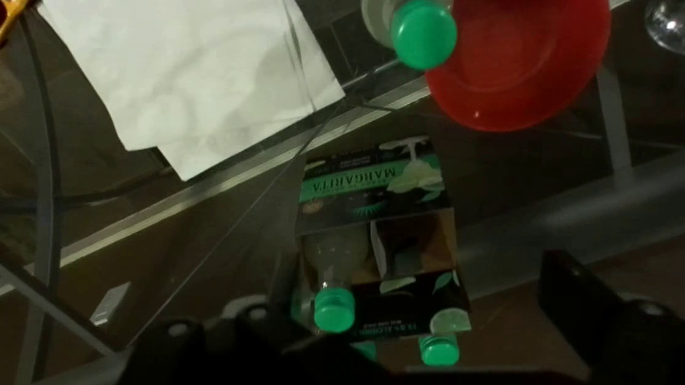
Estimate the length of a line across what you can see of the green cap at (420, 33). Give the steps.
True size: about 2.4 cm
Opposite edges: (394, 47), (452, 18)
Apparent size = sqrt((452 - 394)^2 + (47 - 18)^2) = 65 px
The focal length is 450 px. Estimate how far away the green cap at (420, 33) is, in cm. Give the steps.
Depth = focal length * true size / apparent size = 450 * 2.4 / 65 = 16.6 cm
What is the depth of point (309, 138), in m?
1.162
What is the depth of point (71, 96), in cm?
110.6
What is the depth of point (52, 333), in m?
0.730
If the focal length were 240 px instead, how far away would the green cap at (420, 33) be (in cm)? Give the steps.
Depth = focal length * true size / apparent size = 240 * 2.4 / 65 = 8.9 cm
